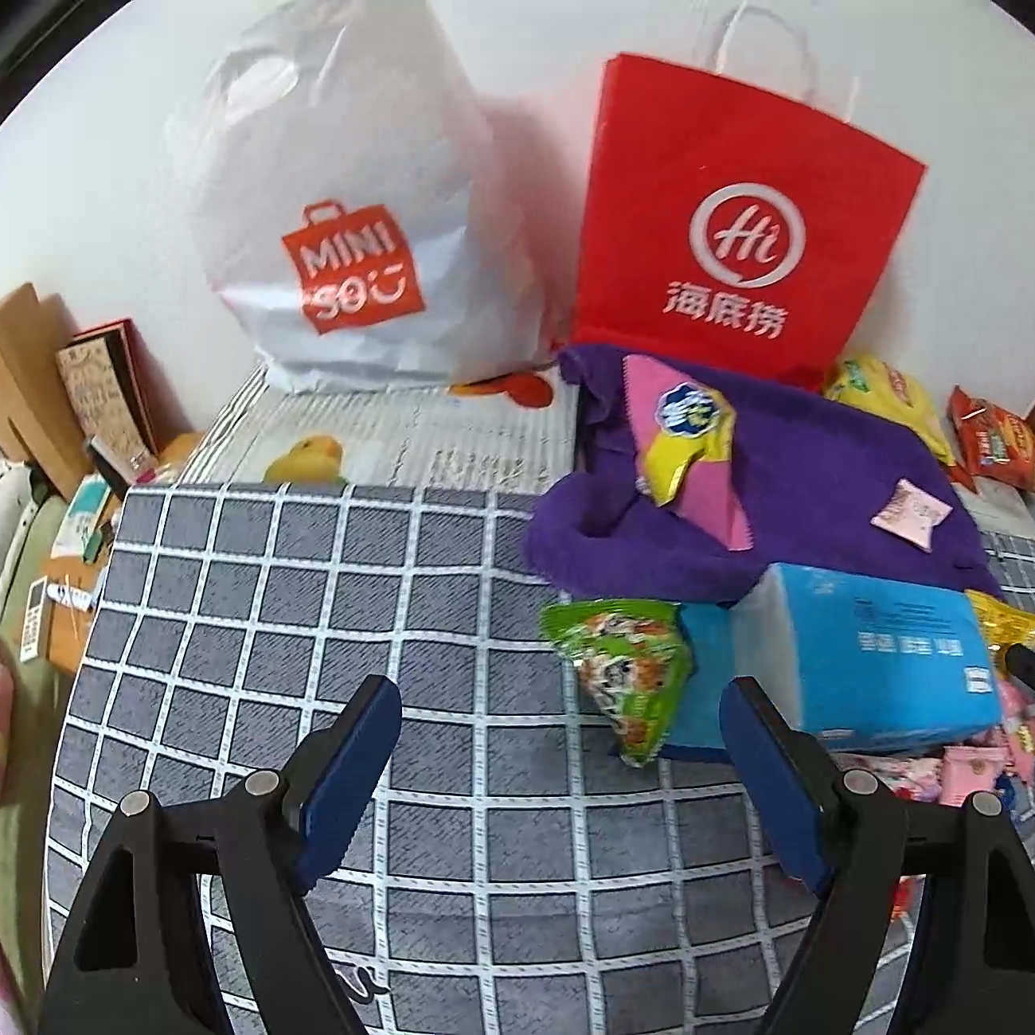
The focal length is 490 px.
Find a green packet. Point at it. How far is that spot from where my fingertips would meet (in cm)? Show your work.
Where the fingertips would meet: pixel (559, 681), depth ≈ 13.1 cm
Green packet: pixel (629, 652), depth ≈ 19.5 cm
Ahead = object depth − fingertip depth = 19.5 − 13.1 = 6.4 cm
Right of the fingertips ≈ 2.8 cm
Down from the fingertips ≈ 0.5 cm
Straight-line distance = √(ahead² + right² + down²) = √(6.4² + 2.8² + 0.5²) = 7.0 cm
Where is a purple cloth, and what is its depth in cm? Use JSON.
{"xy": [818, 465], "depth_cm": 35.5}
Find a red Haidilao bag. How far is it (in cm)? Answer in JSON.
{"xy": [744, 220], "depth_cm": 26.4}
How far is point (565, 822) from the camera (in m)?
0.19
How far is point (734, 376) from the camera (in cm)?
36.3
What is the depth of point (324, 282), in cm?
26.9
